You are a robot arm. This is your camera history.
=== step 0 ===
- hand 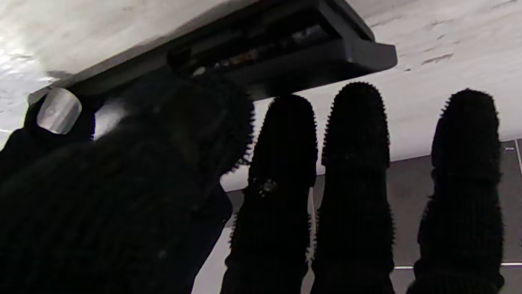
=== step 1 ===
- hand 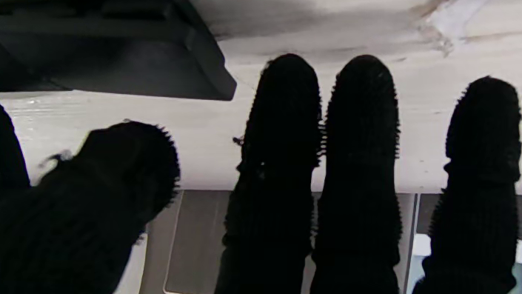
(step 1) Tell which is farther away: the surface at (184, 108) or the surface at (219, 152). surface at (219, 152)
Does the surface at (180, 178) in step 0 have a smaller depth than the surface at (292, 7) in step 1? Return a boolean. True
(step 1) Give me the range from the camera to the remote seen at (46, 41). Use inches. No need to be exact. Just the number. 5
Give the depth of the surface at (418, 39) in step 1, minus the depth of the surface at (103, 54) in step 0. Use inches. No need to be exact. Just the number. -1
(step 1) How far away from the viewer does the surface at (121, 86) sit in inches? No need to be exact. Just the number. 5
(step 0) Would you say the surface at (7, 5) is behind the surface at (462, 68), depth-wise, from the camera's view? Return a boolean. False
